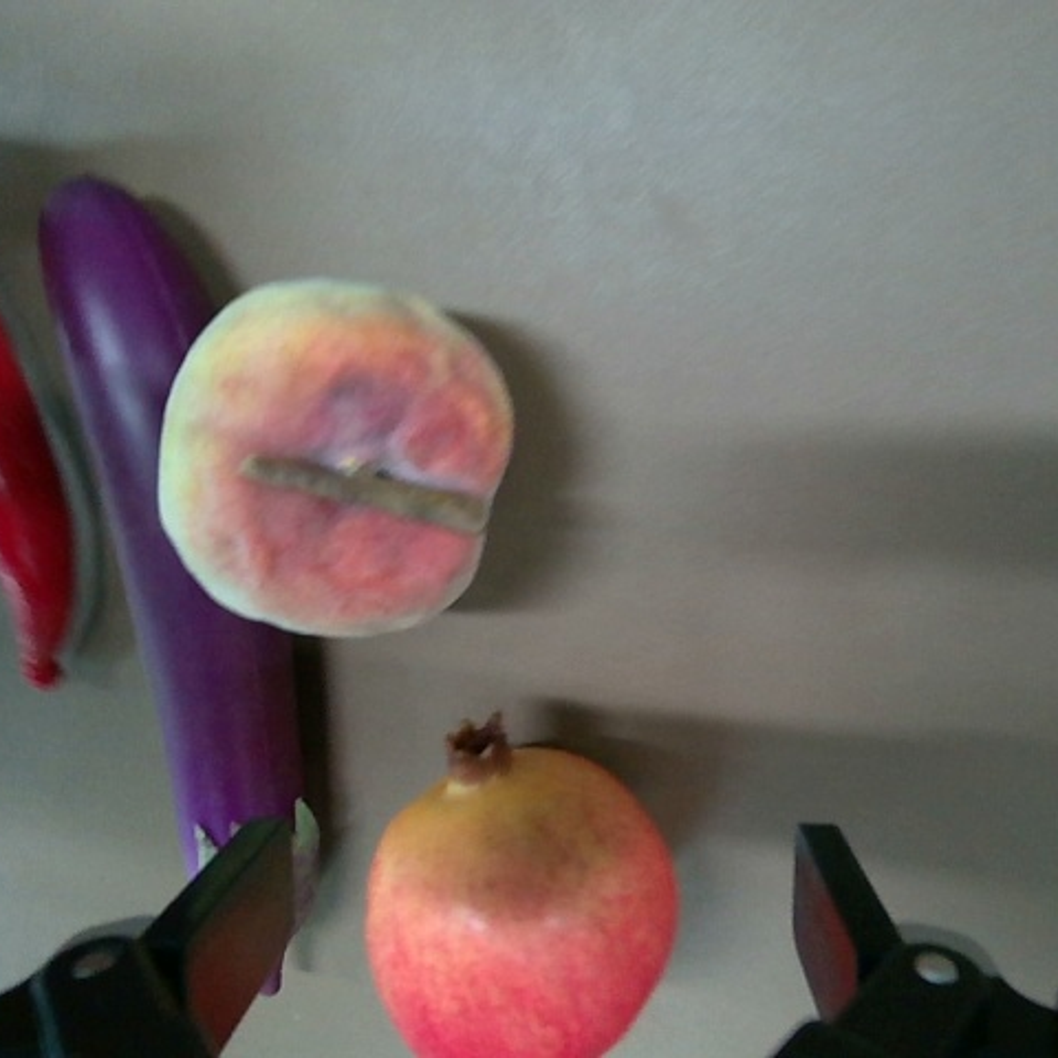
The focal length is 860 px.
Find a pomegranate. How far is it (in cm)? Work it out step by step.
Pixel: (521, 882)
Endpoints: (380, 846), (654, 983)
Size in pixels = sqrt((654 - 380)^2 + (983 - 846)^2) = 306 px
True size: about 7.2 cm
Depth = focal length * true size / size in pixels = 860 * 7.2 / 306 = 20.2 cm
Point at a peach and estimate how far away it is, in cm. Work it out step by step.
Pixel: (340, 428)
Endpoints: (290, 629), (371, 288)
Size in pixels = sqrt((371 - 290)^2 + (629 - 288)^2) = 350 px
True size: about 7.3 cm
Depth = focal length * true size / size in pixels = 860 * 7.3 / 350 = 17.9 cm
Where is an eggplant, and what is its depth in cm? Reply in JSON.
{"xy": [128, 303], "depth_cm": 21.1}
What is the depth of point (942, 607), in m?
0.205
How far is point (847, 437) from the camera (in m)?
0.202
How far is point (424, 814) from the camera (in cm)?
20.3
